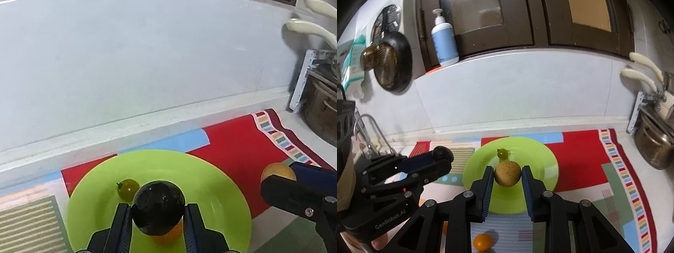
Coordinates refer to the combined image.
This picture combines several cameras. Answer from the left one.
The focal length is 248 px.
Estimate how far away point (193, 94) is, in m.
0.391
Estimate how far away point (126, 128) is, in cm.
35.6
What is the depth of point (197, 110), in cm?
40.7
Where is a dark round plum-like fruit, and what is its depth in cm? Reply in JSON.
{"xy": [159, 214], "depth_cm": 11.1}
